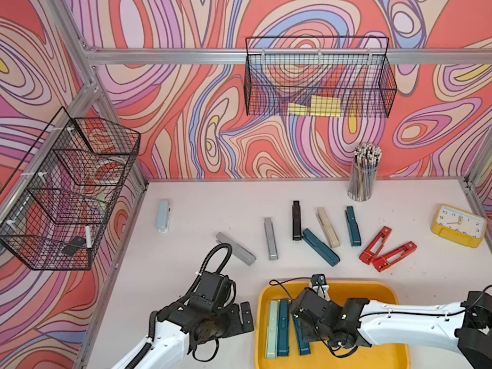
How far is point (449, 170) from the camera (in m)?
1.263
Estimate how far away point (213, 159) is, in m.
1.202
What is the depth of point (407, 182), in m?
1.249
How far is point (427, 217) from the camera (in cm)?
112.5
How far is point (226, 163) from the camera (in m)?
1.219
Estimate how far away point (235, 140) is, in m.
1.146
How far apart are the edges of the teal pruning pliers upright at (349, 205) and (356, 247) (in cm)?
14.9
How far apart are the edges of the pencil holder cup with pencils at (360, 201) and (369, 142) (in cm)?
20.1
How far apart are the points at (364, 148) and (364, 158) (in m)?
0.041
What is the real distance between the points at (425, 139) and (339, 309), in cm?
72.9
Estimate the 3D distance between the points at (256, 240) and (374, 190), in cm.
45.1
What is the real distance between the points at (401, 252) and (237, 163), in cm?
62.5
